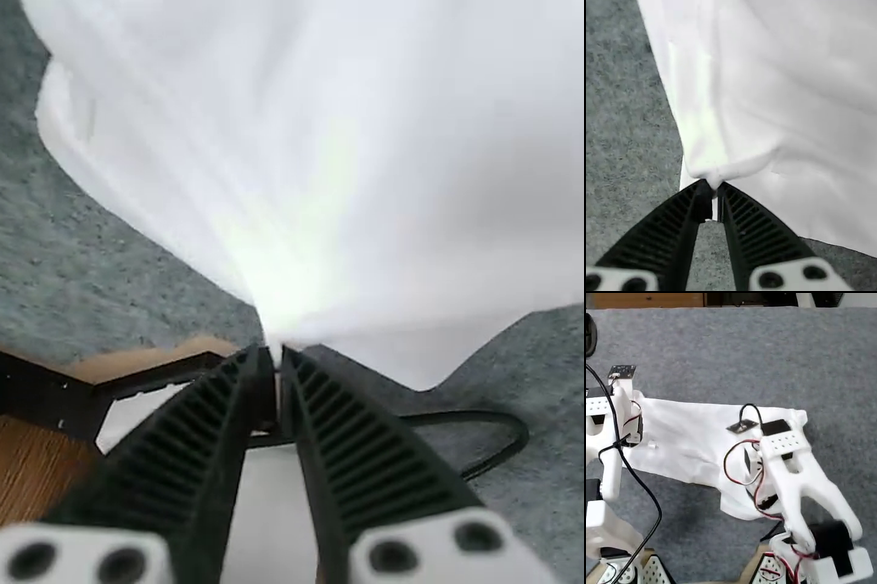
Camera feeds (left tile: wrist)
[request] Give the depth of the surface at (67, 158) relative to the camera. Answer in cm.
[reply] 13.4
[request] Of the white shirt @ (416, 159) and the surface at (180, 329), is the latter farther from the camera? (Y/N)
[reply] Y
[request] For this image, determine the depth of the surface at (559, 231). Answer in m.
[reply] 0.124
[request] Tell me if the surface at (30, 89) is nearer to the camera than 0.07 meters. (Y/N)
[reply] N
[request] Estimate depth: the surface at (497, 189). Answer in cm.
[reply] 11.9
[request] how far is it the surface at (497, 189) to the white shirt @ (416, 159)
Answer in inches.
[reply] 0.8
